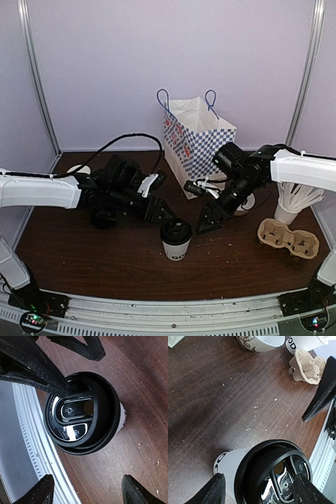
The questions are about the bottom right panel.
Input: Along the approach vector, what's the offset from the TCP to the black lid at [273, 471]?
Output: 0.5 inches
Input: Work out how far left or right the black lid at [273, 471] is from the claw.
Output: right: 0.4 inches
